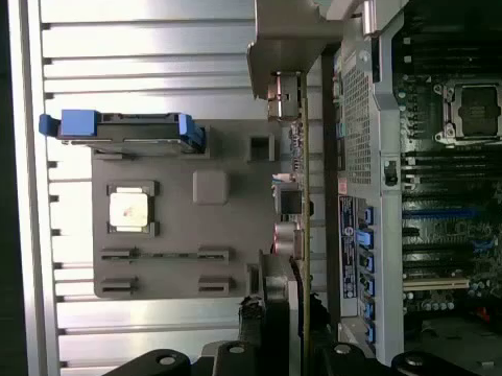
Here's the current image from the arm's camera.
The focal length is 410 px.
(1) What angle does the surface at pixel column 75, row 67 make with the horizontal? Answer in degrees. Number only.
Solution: 0
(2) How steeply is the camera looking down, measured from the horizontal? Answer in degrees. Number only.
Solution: 86
